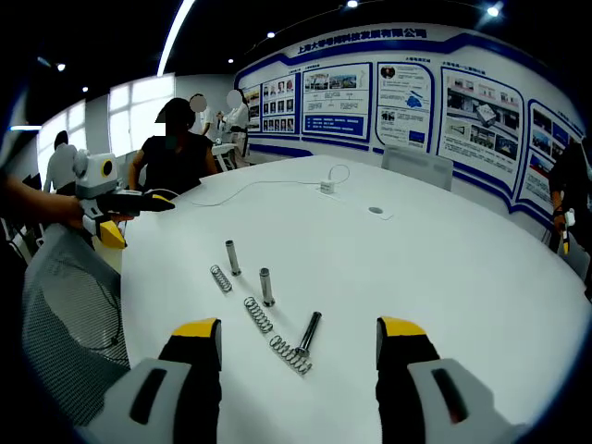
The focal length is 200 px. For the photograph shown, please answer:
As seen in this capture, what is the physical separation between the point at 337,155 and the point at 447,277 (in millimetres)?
2523

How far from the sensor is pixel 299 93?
2.513 metres

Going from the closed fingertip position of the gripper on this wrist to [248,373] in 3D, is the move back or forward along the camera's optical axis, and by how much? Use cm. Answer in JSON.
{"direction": "forward", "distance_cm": 3.1}

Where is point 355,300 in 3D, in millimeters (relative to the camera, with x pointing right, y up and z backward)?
(77, -98, -248)

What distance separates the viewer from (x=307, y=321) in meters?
0.220

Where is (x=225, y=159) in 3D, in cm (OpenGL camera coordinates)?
(-97.6, 91.7, -232.7)

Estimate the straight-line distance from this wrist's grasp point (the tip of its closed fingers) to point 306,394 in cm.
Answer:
10.0

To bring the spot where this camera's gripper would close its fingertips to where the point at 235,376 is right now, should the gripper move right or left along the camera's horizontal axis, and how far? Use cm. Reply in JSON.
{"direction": "left", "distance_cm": 7.0}

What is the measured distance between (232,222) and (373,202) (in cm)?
40.0

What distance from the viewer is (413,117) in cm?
155.5

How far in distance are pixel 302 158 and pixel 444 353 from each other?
1.129 meters

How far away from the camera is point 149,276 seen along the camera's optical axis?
26.3 cm

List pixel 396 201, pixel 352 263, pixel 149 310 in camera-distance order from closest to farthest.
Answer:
pixel 149 310
pixel 352 263
pixel 396 201

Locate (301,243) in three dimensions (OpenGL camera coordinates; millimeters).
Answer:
(3, -27, -364)

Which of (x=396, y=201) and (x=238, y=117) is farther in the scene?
(x=238, y=117)

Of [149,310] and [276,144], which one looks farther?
[276,144]

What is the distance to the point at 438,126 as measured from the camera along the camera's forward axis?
54.44 inches

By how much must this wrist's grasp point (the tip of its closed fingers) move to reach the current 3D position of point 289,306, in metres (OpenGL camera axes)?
(-0.016, -0.039, -0.115)

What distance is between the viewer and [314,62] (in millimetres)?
2056

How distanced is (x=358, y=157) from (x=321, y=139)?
66.3 cm

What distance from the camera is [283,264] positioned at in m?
0.314

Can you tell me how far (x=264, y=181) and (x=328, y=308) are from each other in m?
0.563

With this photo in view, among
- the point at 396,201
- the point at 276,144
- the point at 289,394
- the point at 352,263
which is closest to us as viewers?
the point at 289,394

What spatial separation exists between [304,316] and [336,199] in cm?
39.8

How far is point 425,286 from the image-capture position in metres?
0.259

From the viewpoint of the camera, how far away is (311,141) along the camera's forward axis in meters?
2.752

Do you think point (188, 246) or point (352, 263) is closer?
point (352, 263)
